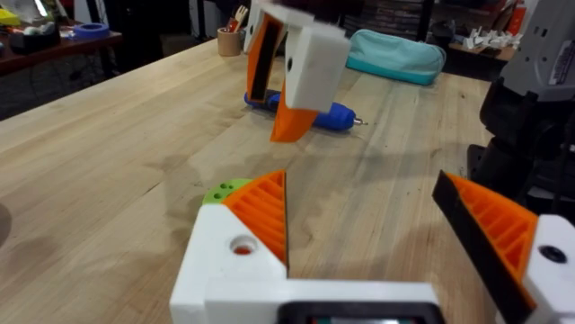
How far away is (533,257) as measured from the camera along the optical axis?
104 mm

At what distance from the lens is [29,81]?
2387 mm

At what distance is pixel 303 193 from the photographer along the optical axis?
0.431 metres

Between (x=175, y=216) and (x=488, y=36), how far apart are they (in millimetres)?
1652

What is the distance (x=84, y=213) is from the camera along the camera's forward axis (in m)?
0.372

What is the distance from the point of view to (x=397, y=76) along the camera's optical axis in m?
0.801

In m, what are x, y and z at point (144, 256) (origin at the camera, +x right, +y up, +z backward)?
(-0.142, -0.093, -0.331)

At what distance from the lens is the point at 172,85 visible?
2.215 feet

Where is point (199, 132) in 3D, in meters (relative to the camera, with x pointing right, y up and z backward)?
(-0.139, 0.053, -0.535)

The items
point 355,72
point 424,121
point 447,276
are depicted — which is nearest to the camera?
point 447,276

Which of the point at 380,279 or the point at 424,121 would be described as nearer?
the point at 380,279

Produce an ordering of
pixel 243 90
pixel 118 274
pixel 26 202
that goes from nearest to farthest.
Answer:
pixel 118 274, pixel 26 202, pixel 243 90

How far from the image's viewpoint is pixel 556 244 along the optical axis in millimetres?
108

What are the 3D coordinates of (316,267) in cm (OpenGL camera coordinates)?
(3.3, -10.6, -33.8)

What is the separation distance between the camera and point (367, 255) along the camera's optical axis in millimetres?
357

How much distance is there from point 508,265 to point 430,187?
0.379 m

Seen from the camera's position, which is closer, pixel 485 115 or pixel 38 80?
pixel 485 115

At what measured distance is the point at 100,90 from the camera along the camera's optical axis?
63.2cm

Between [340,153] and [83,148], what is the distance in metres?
0.384

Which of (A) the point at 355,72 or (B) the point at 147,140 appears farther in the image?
(A) the point at 355,72

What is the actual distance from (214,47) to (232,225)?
874 mm

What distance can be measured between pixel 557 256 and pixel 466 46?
166.1cm

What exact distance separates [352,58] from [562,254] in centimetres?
78.6
